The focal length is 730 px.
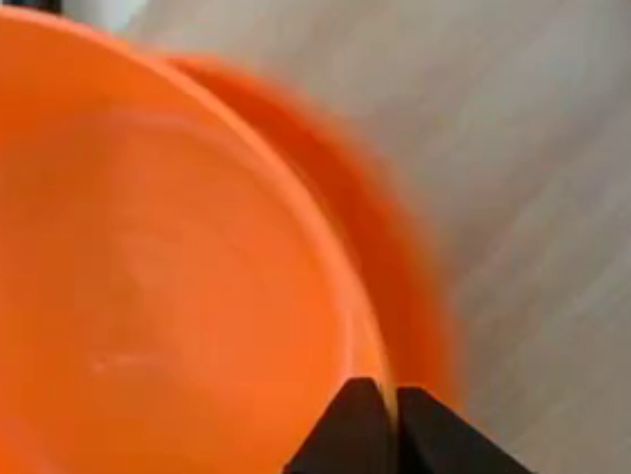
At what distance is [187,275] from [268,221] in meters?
0.021

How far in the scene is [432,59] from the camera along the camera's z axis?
183 mm

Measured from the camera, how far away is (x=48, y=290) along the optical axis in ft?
0.497

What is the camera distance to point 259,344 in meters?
0.143

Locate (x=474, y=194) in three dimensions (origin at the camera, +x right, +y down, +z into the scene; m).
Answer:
(0.040, -0.010, 0.182)

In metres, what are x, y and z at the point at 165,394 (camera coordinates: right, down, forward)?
(-0.031, 0.032, 0.148)

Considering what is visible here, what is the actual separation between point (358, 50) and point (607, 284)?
0.279 ft

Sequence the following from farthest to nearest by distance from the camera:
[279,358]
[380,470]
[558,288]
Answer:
[558,288] → [279,358] → [380,470]

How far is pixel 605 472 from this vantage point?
0.588ft

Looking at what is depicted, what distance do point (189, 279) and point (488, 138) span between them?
8.3 cm

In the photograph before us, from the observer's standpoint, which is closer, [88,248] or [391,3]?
[88,248]

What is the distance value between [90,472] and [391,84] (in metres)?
0.116

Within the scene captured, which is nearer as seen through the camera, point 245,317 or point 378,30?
point 245,317

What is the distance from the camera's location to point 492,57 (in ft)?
0.589

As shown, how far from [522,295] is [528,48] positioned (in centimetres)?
6.0

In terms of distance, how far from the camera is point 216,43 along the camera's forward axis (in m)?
0.199

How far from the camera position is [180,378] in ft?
0.484

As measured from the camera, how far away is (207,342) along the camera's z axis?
0.478ft

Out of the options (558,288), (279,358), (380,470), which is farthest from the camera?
(558,288)

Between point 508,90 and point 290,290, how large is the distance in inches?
3.12

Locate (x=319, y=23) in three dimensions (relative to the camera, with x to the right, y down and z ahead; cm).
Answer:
(0.1, -5.4, 19.1)

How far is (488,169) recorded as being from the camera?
0.594 ft
